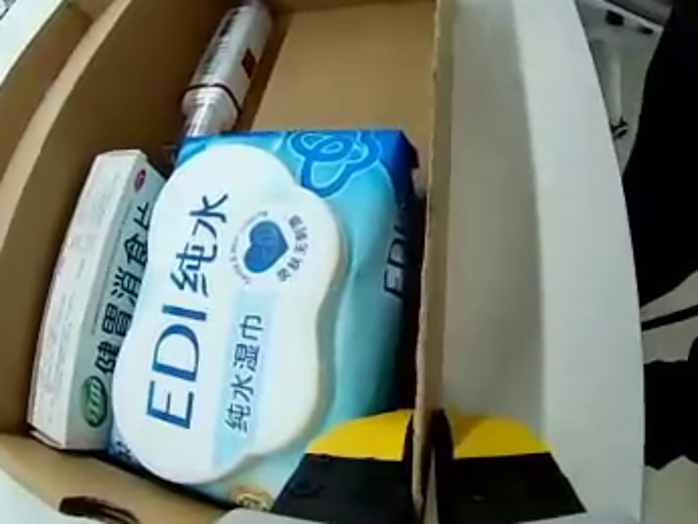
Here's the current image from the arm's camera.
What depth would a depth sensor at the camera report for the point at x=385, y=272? about 5.3 in
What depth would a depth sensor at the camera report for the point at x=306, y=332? about 4.6 in
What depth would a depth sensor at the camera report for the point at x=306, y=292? about 4.7 in
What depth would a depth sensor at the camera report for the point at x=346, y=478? about 3.1 in
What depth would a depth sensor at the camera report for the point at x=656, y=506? about 25.1 in
